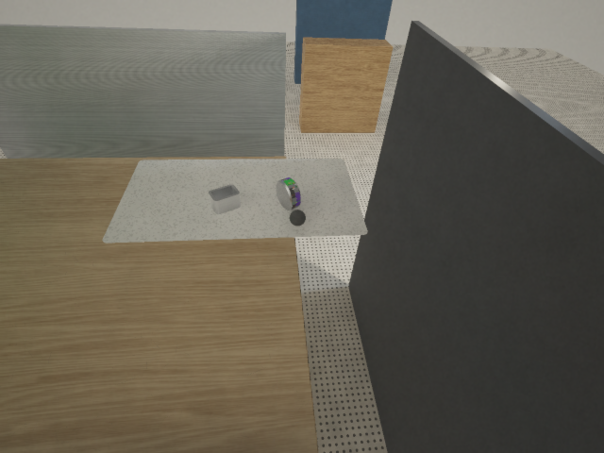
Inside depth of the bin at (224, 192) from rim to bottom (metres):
0.039 m
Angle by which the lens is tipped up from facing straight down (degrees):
47°
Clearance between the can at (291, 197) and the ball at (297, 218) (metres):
0.015 m
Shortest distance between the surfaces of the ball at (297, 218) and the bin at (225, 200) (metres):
0.148 m
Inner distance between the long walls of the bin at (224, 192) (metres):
0.038 m
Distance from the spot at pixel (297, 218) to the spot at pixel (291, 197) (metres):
0.060 m
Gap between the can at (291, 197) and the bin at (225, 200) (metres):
0.100 m
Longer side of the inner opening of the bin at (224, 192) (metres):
0.060 m
